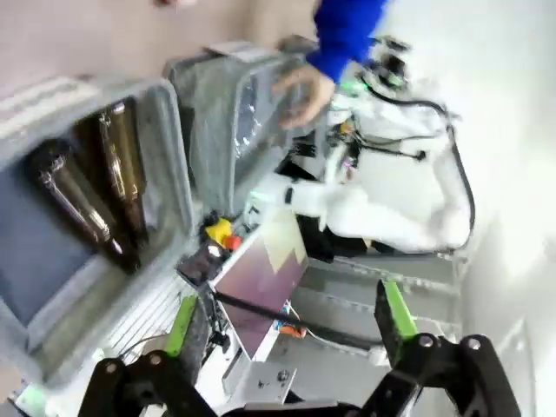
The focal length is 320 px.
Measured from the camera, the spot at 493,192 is 322.9 cm away.
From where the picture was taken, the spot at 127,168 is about 30.0 cm away.
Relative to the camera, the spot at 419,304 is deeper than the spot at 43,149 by 327.0 cm.
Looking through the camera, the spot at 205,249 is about 77.0 cm away.
